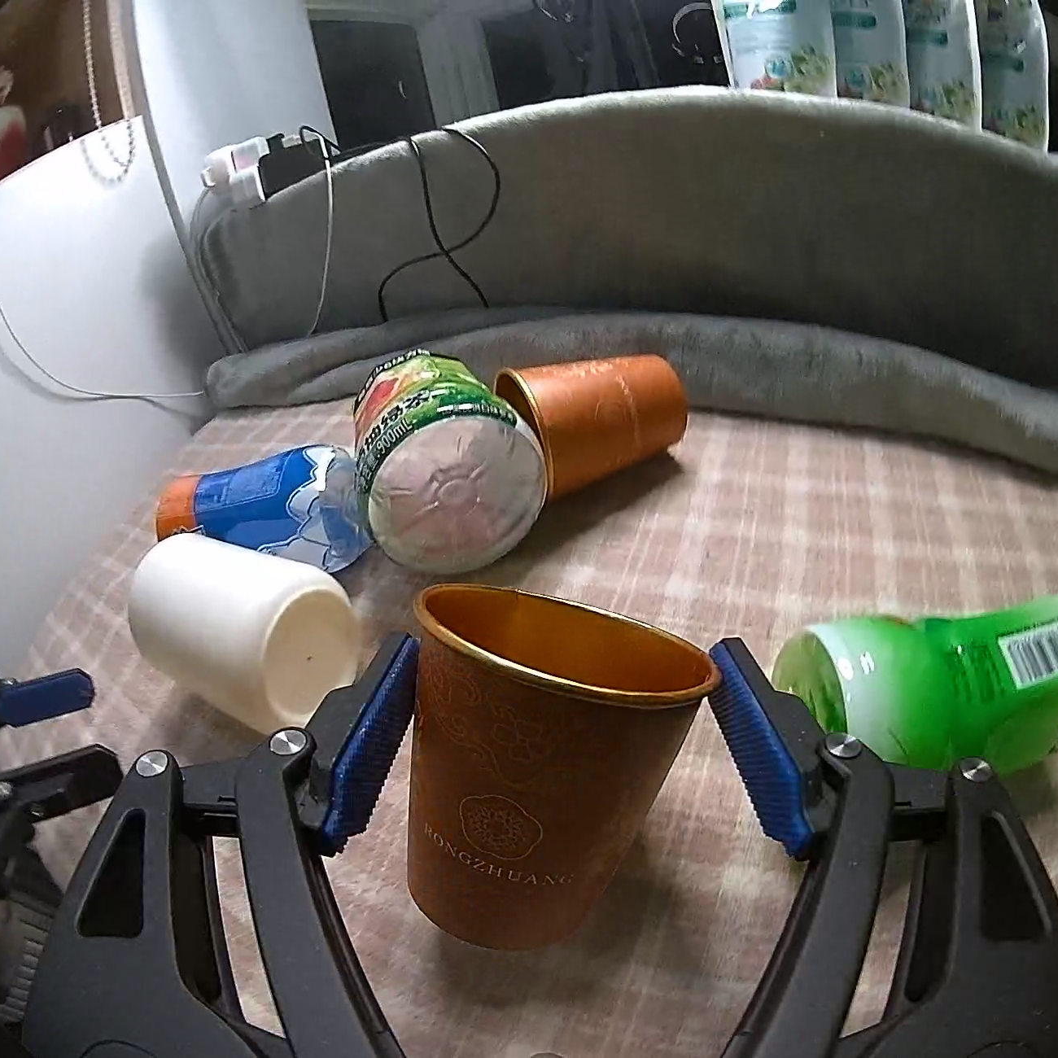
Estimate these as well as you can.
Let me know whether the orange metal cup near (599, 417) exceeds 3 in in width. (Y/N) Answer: N
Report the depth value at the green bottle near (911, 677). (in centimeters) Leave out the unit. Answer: 9
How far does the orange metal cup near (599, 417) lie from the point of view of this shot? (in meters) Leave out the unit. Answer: 0.22
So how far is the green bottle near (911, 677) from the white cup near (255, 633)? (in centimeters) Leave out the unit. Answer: 19
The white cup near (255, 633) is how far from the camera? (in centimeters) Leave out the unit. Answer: 14
